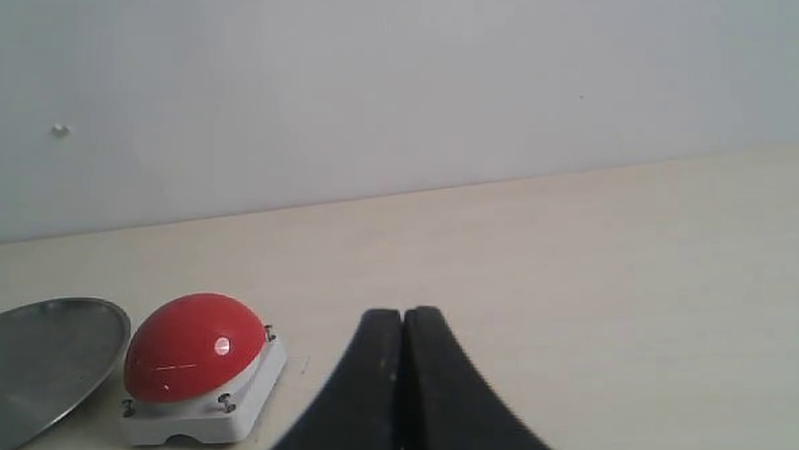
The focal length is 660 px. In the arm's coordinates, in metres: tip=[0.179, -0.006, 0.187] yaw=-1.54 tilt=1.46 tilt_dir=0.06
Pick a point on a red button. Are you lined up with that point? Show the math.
Red button: at (201, 338)
Where the gripper would land, going straight down: below the image
Offset right in the image ~ -0.151 m
Offset up in the image ~ 0.232 m
Image right, in the arm's axes = (cos(yaw), sin(yaw)) = (cos(-1.54), sin(-1.54)) = (0.031, -1.000)
Image up, in the arm's axes = (-sin(yaw), cos(yaw)) = (1.000, 0.031)
Move = offset right * image right + offset up * image up = -0.151 * (0.031, -1.000) + 0.232 * (1.000, 0.031) = (0.227, 0.158) m
Goal = tip + move = (0.179, -0.006) + (0.227, 0.158) = (0.406, 0.152) m
Distance to move = sqrt(0.227**2 + 0.158**2) = 0.277 m
Lined up (within 0.02 m)? 0.277 >= 0.02, so no
